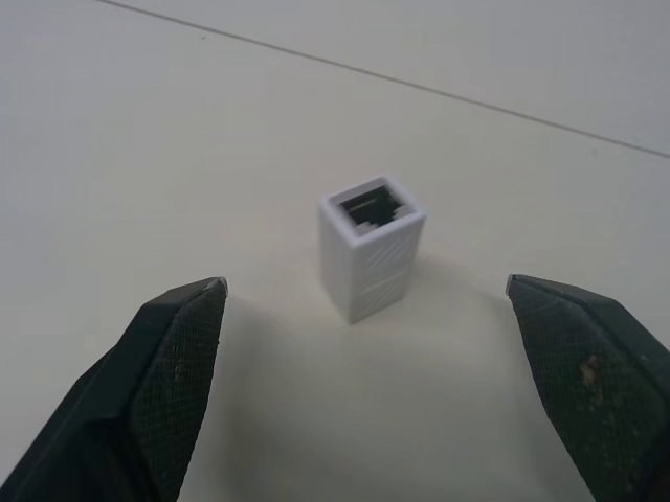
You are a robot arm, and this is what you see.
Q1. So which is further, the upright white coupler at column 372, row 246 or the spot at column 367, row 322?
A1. I think the spot at column 367, row 322.

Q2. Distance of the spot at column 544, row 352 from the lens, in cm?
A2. Around 8.4 cm.

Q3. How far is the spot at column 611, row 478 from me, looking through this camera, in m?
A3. Maybe 0.063 m.

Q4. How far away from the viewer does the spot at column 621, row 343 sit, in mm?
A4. Close to 63 mm.

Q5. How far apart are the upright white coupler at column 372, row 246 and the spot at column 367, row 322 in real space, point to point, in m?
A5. Around 0.035 m.

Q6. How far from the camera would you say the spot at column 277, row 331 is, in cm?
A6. About 12.1 cm.

